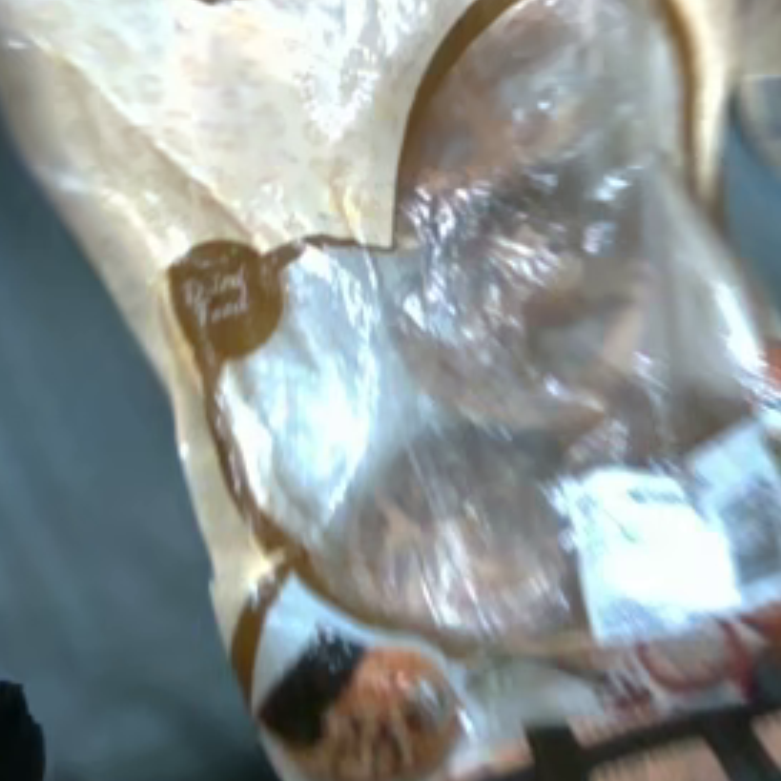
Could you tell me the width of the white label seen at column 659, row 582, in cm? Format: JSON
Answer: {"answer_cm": 2.7}
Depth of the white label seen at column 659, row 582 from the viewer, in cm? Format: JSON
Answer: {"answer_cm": 18.7}
